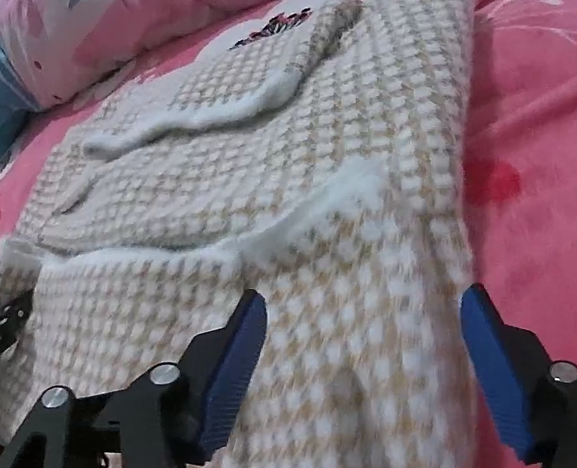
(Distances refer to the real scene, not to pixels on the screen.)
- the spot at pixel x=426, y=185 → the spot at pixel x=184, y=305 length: 5.2 in
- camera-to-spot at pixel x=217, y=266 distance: 7.5 in
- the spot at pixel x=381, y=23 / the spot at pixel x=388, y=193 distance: 5.3 in
